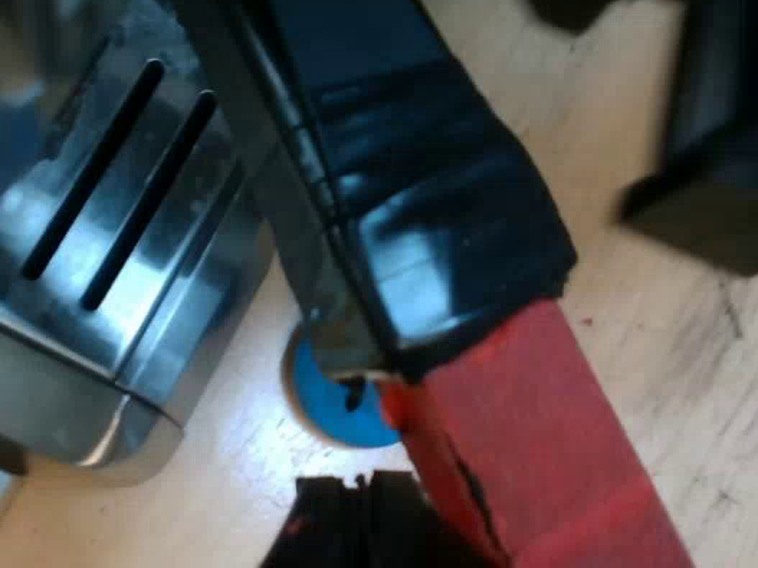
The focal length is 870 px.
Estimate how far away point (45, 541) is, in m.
0.258
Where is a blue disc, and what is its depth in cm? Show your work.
Pixel: (361, 427)
Opposite edges: (292, 369), (397, 442)
Apparent size = √((397 - 292)² + (442 - 369)²) = 128 px
Real size ≈ 4.1 cm
Depth = focal length · real size / apparent size = 870 · 4.1 / 128 = 27.9 cm
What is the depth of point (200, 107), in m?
0.230
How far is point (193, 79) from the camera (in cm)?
23.1
